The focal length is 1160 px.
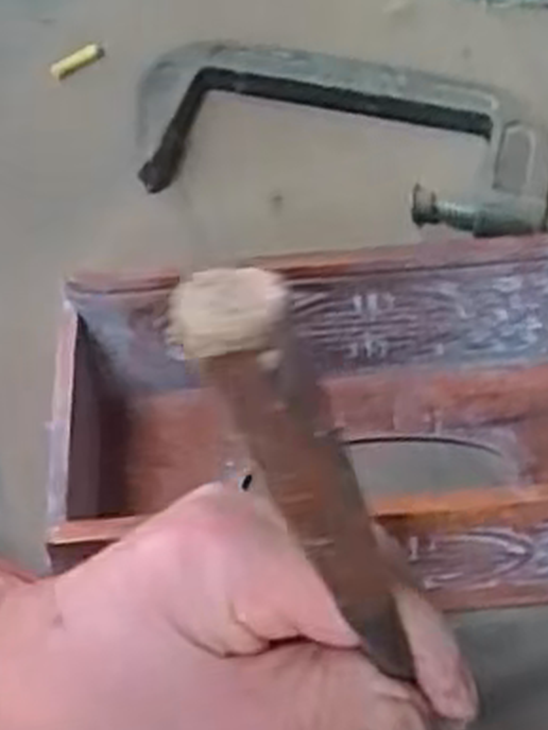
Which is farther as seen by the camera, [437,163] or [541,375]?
[437,163]

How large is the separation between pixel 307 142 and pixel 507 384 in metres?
0.19

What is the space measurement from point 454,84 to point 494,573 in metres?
0.31

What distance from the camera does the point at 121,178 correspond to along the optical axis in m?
0.62

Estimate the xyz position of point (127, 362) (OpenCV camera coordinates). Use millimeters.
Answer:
(-66, -2, 524)

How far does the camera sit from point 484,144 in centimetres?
63.4

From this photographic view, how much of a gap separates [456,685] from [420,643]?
14 mm

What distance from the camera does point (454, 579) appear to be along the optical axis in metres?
0.47

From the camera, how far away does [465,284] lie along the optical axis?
500 millimetres

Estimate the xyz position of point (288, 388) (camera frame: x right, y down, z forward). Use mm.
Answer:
(3, 4, 218)

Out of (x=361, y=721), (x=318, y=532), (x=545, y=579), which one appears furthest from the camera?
(x=545, y=579)

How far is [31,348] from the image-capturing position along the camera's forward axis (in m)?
0.56

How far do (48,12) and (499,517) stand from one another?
455 millimetres

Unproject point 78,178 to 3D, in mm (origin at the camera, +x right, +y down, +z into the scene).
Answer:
(-108, -103, 634)

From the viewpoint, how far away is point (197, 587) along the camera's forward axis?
301mm

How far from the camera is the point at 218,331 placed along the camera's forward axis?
0.21 metres

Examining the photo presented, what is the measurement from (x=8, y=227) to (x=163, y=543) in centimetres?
35.4

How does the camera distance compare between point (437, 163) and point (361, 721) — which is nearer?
point (361, 721)

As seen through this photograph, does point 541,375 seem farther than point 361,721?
Yes

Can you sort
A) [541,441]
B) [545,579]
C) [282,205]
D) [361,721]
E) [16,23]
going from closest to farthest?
[361,721] < [545,579] < [541,441] < [282,205] < [16,23]

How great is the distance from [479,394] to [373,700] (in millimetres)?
271

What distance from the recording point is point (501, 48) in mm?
699

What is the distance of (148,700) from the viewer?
302 millimetres
